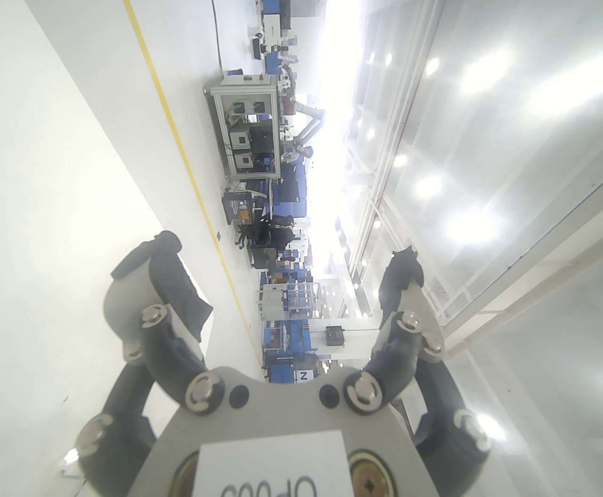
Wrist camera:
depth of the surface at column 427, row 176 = 4.226 metres
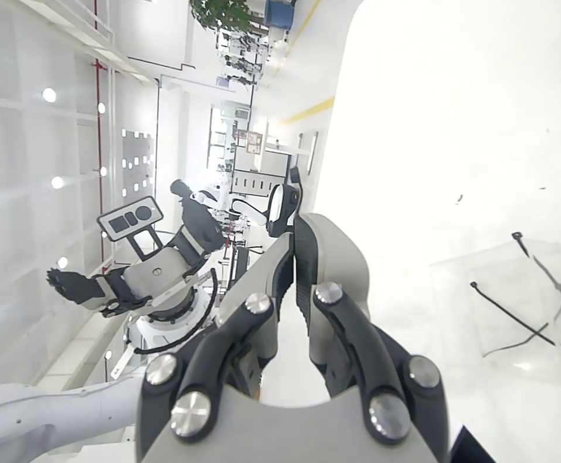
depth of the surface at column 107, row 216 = 0.316 metres
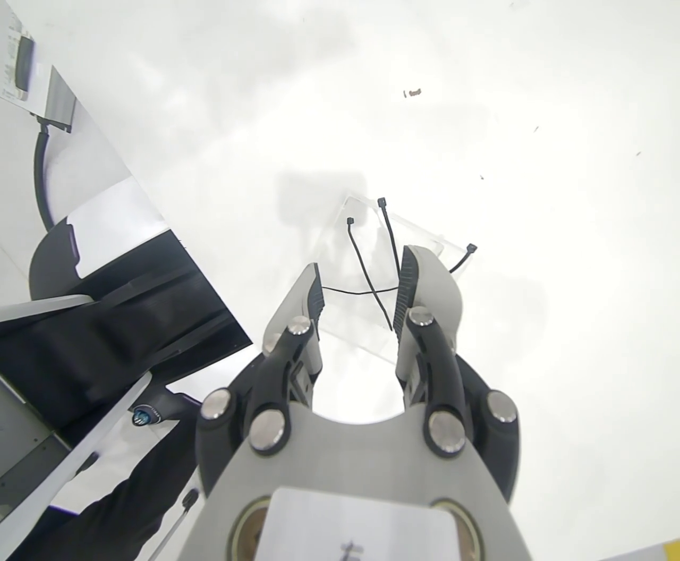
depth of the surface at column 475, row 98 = 0.165 metres
